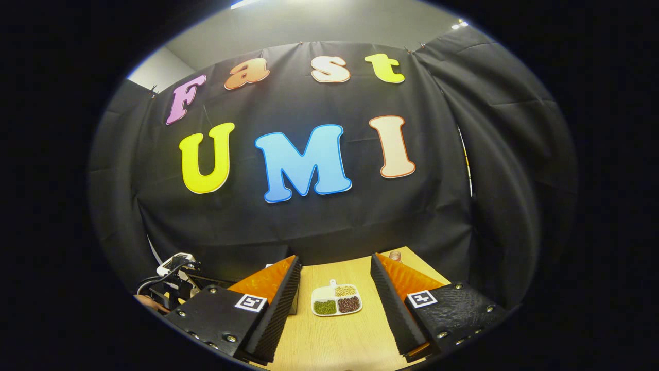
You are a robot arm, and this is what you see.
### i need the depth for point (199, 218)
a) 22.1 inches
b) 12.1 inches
a

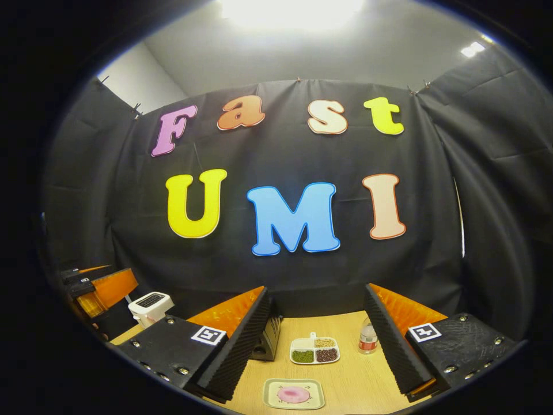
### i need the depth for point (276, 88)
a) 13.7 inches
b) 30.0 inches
b

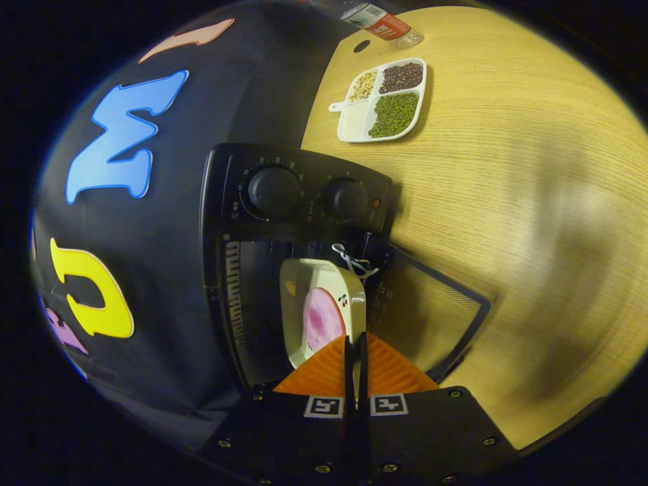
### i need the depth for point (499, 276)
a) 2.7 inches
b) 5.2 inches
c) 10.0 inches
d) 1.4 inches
b

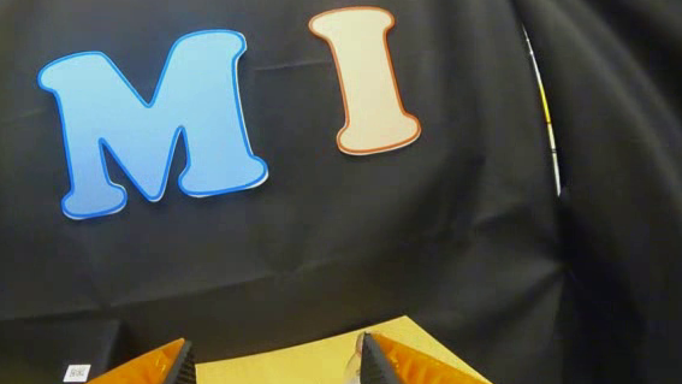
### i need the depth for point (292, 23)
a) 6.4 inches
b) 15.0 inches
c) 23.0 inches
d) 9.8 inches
c

